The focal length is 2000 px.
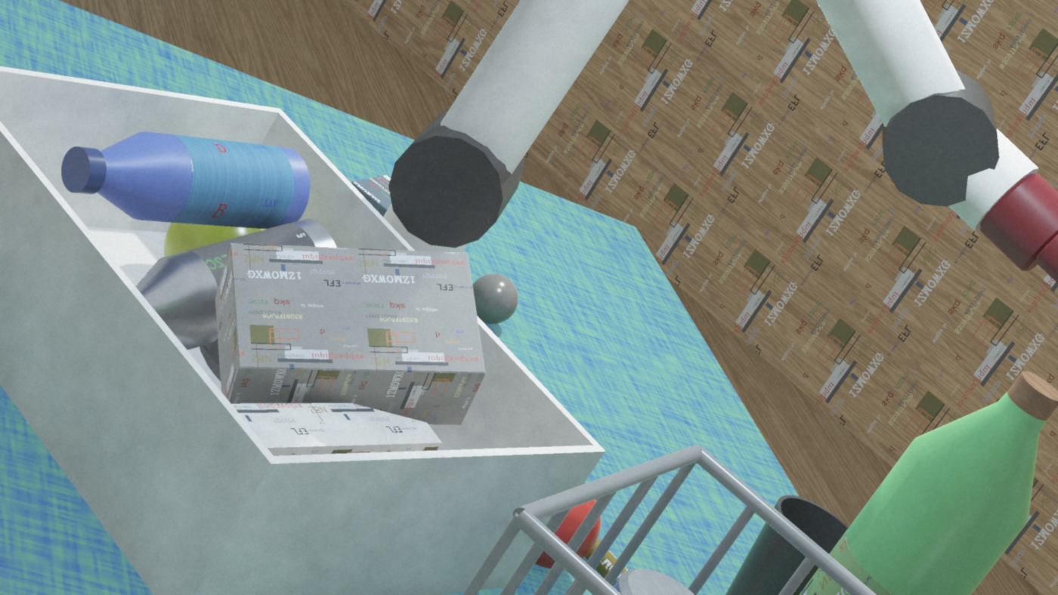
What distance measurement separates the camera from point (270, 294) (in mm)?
1227

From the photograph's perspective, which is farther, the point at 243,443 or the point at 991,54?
the point at 991,54

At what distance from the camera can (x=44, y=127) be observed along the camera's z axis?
1373 mm

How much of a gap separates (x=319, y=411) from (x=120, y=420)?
0.405 ft

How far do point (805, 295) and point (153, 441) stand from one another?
12.023ft

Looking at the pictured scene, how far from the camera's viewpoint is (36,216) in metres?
1.217

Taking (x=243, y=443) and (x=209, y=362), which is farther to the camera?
(x=209, y=362)

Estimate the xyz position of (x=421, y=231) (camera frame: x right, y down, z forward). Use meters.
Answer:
(-0.079, -0.048, 1.464)

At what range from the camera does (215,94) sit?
5.930 feet

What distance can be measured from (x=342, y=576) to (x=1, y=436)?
0.720ft

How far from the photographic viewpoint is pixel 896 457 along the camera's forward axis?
4603mm

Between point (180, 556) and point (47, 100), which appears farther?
point (47, 100)

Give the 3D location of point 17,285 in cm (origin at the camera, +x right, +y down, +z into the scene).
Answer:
(-31.4, -0.7, 122.7)

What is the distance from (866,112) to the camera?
180.83 inches

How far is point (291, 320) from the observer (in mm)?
1221

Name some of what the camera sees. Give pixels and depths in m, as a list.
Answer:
- ball (495,298): 1.669 m
- box (350,329): 1.229 m

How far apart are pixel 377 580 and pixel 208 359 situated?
21.2 centimetres

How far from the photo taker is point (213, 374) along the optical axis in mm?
1376
